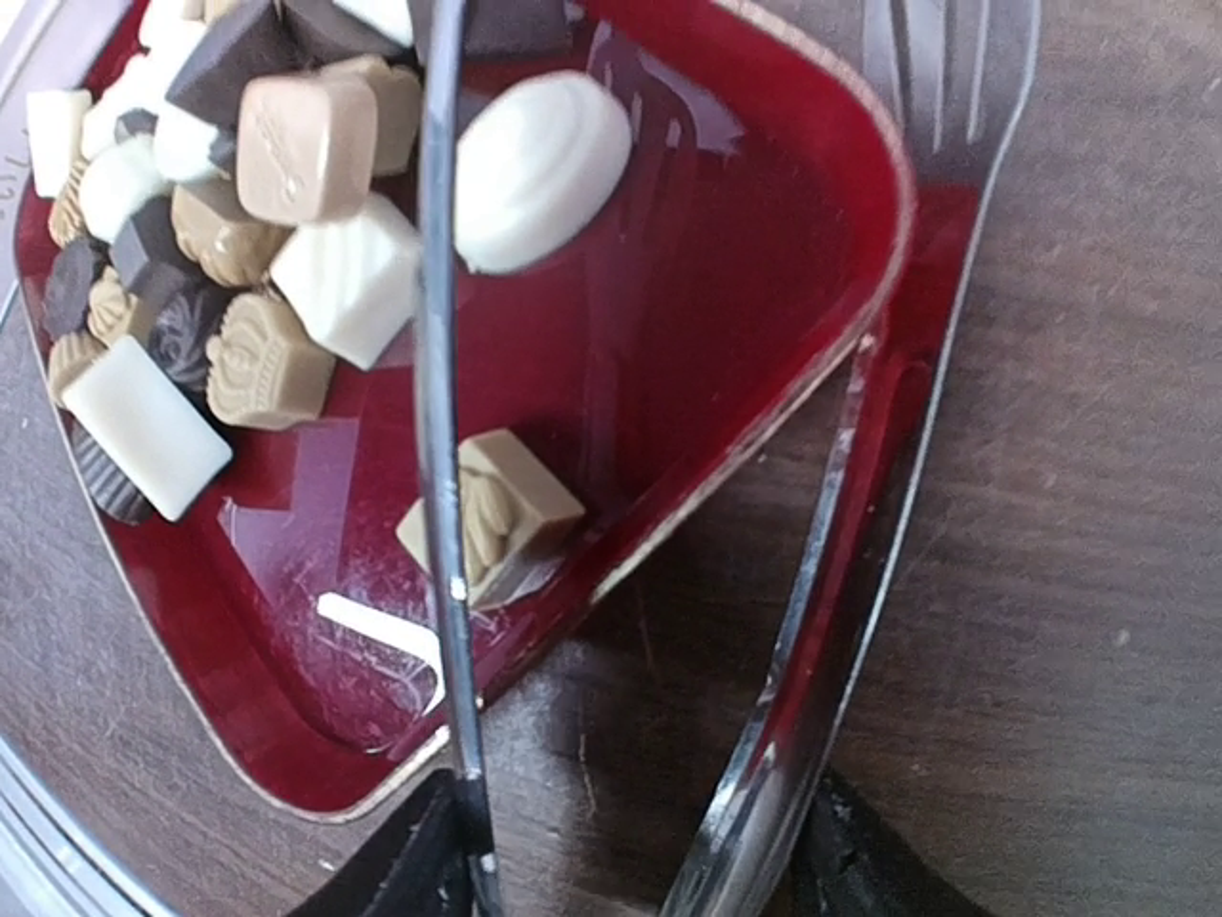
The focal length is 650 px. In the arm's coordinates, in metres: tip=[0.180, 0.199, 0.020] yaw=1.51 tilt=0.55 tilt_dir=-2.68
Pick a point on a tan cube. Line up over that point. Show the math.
Tan cube: pixel (520, 514)
Going straight down, the gripper lands at: (653, 768)
Offset right in the image ≈ -0.015 m
Offset up in the image ≈ 0.046 m
Image right, in the arm's axes = (cos(yaw), sin(yaw)) = (cos(1.51), sin(1.51)) = (0.061, 0.998)
Image up, in the arm's axes = (-sin(yaw), cos(yaw)) = (-0.998, 0.061)
Move = offset right * image right + offset up * image up = -0.015 * (0.061, 0.998) + 0.046 * (-0.998, 0.061) = (-0.047, -0.012) m
Goal = tip + move = (0.180, 0.199) + (-0.047, -0.012) = (0.133, 0.187) m
Length of the move = sqrt((-0.047)^2 + (-0.012)^2) = 0.049 m
Lined up before moving (within 0.02 m)? 0.049 >= 0.02, so no
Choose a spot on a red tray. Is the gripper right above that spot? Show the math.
Red tray: pixel (646, 354)
Going straight down, the gripper lands at: (653, 768)
Offset right in the image ≈ 0.001 m
Offset up in the image ≈ 0.071 m
Image right, in the arm's axes = (cos(yaw), sin(yaw)) = (cos(1.51), sin(1.51)) = (0.061, 0.998)
Image up, in the arm's axes = (-sin(yaw), cos(yaw)) = (-0.998, 0.061)
Move = offset right * image right + offset up * image up = 0.001 * (0.061, 0.998) + 0.071 * (-0.998, 0.061) = (-0.071, 0.005) m
Goal = tip + move = (0.180, 0.199) + (-0.071, 0.005) = (0.109, 0.204) m
Length of the move = sqrt((-0.071)^2 + 0.005^2) = 0.071 m
Lined up (within 0.02 m)? 0.071 >= 0.02, so no
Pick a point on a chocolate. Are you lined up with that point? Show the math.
Chocolate: pixel (249, 46)
Going straight down, the gripper lands at: (653, 768)
Offset right in the image ≈ -0.068 m
Offset up in the image ≈ 0.136 m
Image right, in the arm's axes = (cos(yaw), sin(yaw)) = (cos(1.51), sin(1.51)) = (0.061, 0.998)
Image up, in the arm's axes = (-sin(yaw), cos(yaw)) = (-0.998, 0.061)
Move = offset right * image right + offset up * image up = -0.068 * (0.061, 0.998) + 0.136 * (-0.998, 0.061) = (-0.140, -0.060) m
Goal = tip + move = (0.180, 0.199) + (-0.140, -0.060) = (0.040, 0.139) m
Length of the move = sqrt((-0.140)^2 + (-0.060)^2) = 0.152 m
Lined up (within 0.02 m)? 0.152 >= 0.02, so no
